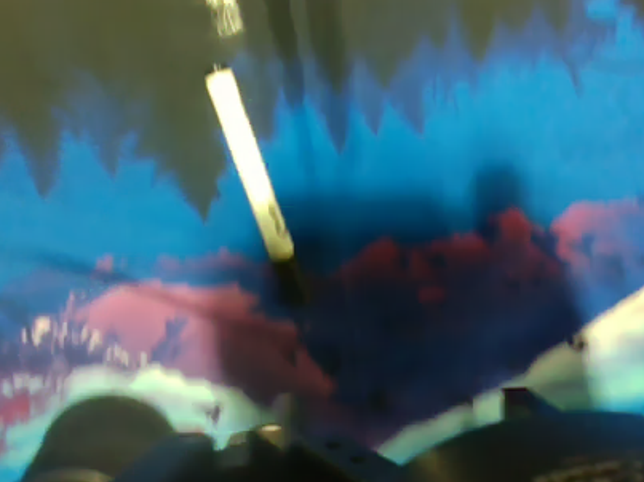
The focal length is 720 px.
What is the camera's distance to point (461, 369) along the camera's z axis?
448mm

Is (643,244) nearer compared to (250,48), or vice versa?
(250,48)

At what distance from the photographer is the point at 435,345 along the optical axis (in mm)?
443

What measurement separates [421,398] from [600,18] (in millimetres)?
243

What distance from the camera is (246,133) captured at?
1.324 feet

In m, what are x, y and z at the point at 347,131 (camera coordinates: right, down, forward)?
(0.014, -0.062, 0.409)

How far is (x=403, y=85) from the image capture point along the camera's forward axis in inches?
16.06

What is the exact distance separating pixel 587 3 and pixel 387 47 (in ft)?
0.371

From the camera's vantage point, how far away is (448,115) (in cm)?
41.5

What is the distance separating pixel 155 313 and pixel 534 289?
0.226 m

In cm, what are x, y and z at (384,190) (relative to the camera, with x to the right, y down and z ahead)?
(3.6, -2.9, 41.9)

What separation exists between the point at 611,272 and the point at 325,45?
0.217 metres

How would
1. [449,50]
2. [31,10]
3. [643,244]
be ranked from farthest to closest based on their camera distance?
[643,244]
[449,50]
[31,10]

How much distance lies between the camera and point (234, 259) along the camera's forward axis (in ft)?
1.369

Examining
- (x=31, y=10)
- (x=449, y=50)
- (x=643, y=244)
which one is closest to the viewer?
(x=31, y=10)

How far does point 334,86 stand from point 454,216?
103 mm

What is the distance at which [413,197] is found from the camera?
422mm

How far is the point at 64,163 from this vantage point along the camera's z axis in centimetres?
39.6

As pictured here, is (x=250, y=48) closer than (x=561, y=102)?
Yes

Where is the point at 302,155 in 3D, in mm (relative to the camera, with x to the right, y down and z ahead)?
(-11, -49, 409)

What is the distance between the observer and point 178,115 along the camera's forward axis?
398mm

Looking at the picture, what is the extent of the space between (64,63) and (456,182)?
22.9 centimetres
